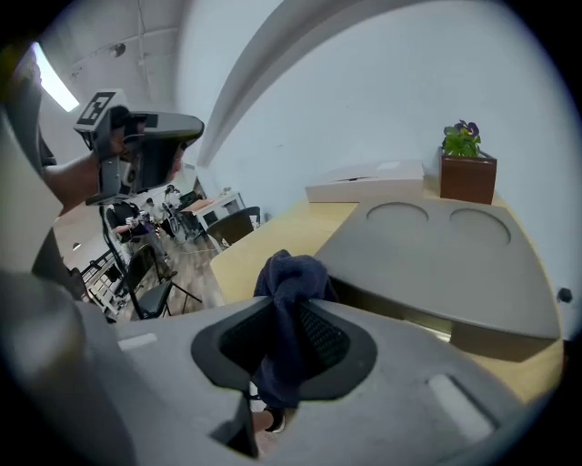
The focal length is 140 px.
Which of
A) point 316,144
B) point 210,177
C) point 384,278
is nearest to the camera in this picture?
point 384,278

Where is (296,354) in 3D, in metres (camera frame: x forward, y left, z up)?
(0.087, -0.007, -0.098)

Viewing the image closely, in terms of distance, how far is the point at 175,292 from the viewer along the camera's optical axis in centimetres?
156.6

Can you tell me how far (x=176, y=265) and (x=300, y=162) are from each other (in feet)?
10.06

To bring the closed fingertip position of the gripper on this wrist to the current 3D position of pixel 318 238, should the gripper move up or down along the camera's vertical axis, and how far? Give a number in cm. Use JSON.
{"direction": "up", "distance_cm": 3.9}

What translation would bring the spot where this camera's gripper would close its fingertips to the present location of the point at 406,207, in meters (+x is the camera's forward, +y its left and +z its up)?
(0.052, -0.174, 0.086)

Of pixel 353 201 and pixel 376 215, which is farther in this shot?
pixel 353 201

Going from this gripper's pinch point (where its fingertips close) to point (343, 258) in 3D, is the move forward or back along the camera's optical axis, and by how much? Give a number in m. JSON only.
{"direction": "forward", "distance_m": 0.024}

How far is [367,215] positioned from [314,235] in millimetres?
119

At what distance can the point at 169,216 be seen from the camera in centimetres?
280.0

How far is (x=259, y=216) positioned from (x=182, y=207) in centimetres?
209.4

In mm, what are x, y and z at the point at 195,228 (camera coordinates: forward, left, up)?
(2968, 2268, 49)

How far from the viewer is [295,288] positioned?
9.8cm

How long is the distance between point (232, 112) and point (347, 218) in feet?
4.18

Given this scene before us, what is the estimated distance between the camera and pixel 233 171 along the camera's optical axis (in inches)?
56.58

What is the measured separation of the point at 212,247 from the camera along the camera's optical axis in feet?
7.93

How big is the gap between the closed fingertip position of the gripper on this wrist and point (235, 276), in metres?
0.17

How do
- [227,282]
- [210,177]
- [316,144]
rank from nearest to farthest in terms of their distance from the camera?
[227,282] → [316,144] → [210,177]

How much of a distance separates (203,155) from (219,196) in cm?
81.2

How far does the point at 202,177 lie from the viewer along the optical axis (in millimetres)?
2417

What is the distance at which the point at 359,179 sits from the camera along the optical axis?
11.90 inches

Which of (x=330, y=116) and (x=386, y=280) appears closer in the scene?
(x=386, y=280)

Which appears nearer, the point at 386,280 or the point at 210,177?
the point at 386,280

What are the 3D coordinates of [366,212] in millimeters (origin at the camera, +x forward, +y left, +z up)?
(183, -114, 27)

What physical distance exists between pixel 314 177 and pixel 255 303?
71.7cm

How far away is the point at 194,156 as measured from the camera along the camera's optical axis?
202.7cm

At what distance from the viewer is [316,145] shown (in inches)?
22.94
